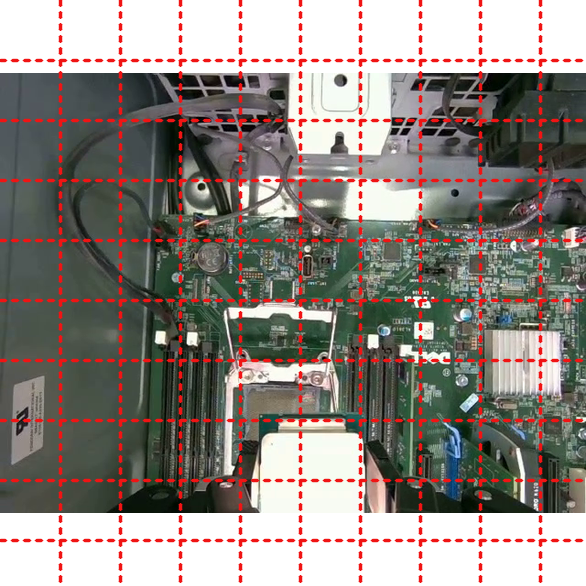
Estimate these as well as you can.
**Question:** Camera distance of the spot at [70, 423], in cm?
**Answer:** 16.8

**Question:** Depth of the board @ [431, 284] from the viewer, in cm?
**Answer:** 24.7

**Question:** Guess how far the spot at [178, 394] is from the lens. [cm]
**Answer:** 24.3

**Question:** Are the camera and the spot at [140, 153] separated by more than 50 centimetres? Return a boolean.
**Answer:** False

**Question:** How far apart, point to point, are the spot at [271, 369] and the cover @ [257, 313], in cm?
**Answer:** 5.3

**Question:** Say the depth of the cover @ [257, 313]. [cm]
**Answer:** 20.0

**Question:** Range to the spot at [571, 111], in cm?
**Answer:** 17.7

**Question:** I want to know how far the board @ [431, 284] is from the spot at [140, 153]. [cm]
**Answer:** 21.0

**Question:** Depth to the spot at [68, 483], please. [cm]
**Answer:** 16.8

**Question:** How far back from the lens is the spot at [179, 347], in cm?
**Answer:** 22.9

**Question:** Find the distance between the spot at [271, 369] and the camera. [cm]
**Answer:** 23.6

